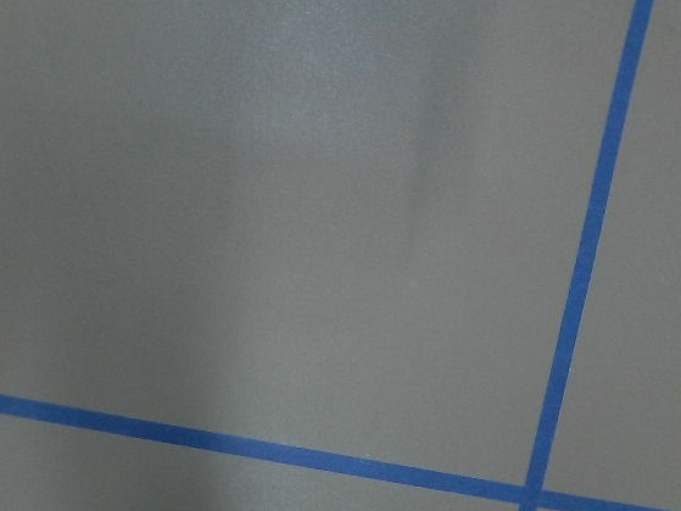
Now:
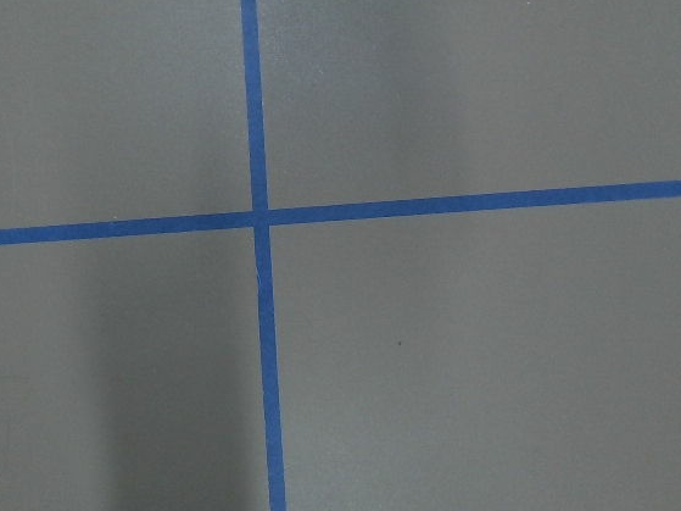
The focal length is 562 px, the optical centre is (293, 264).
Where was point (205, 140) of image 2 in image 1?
[493, 392]
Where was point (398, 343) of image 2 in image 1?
out of view
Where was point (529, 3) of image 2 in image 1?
out of view
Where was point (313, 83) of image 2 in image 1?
[633, 359]
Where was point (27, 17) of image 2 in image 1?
[318, 179]
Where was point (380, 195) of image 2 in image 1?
[666, 504]
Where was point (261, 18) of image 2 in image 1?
[598, 266]
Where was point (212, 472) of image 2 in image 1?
out of view
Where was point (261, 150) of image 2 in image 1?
[553, 420]
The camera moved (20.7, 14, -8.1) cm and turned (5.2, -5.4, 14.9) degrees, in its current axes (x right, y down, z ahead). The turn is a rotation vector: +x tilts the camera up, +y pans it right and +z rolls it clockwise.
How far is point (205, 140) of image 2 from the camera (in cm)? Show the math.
Match in image 1: (493, 392)
Lens distortion: small
Without the rotation = (493, 392) rotated by (-5.2, 5.4, -14.9) degrees = (595, 386)
Disparity in x = 595 - 205 = 390 px
Pixels from centre = 595 - 293 = 302 px
Depth = (focal length · move right - pixels from centre · move ahead) / disparity = (562 · 20.7 - 302 · (-8.1)) / 390 = (11633.4 - (-2446.2)) / 390 = 14079.6 / 390 = 36.1 cm
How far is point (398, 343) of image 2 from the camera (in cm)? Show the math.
Match in image 1: out of view, so can't triangulate
Depth by eye ≈ 35.2 cm
